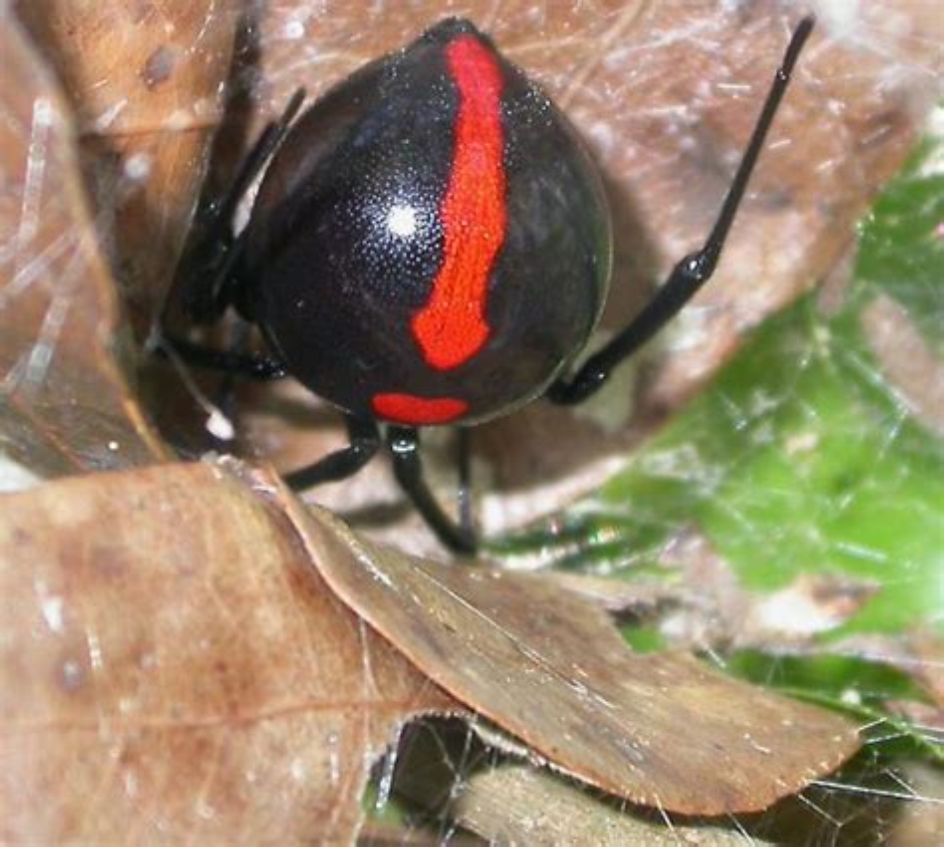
<question>Checking: how far is the black widow spider at [429, 252] from my camera right now?</question>
<answer>6.5 centimeters.</answer>
<question>What's the 3D distance the curled dead leaf at [582, 680] to the black widow spider at [429, 252]?</question>
<answer>1.3 centimeters.</answer>
